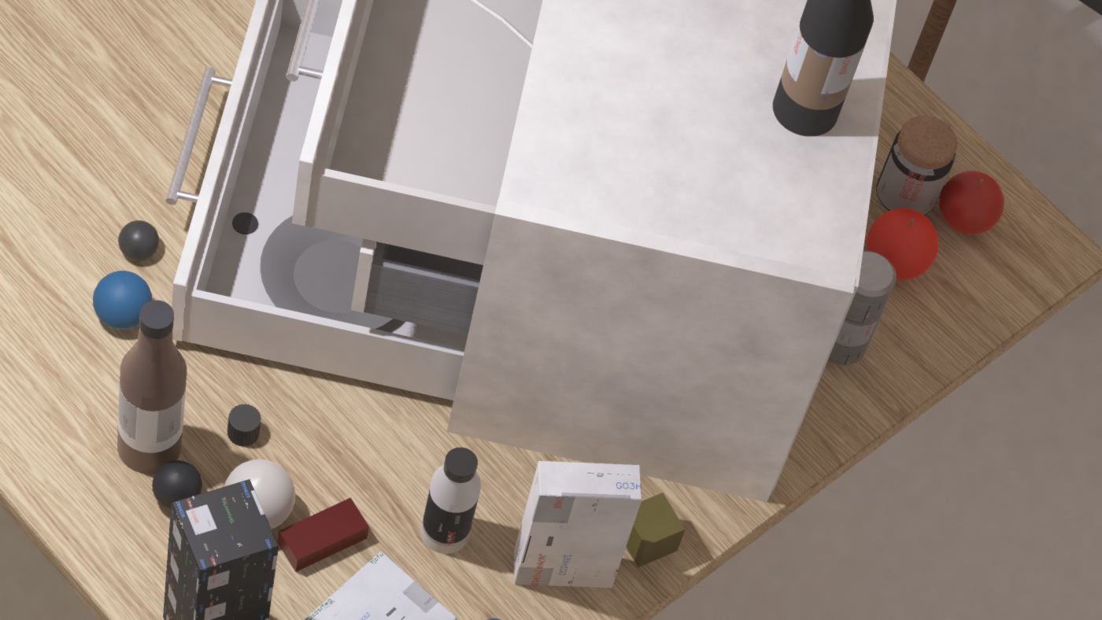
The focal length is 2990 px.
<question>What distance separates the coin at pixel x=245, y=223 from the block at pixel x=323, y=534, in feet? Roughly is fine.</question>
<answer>1 ft</answer>
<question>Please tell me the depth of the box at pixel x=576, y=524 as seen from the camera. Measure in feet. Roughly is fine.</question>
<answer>9 ft</answer>
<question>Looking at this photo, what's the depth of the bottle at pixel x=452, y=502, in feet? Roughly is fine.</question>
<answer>9 ft</answer>
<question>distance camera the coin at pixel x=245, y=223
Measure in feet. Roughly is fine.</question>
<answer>10 ft</answer>
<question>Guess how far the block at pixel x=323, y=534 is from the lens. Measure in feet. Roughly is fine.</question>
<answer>9 ft</answer>
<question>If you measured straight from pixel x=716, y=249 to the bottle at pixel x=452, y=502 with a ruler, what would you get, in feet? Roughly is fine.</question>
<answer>1 ft</answer>
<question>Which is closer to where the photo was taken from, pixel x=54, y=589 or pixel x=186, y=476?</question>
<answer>Pixel x=186, y=476</answer>
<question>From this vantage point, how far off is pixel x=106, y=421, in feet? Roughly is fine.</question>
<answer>9 ft</answer>
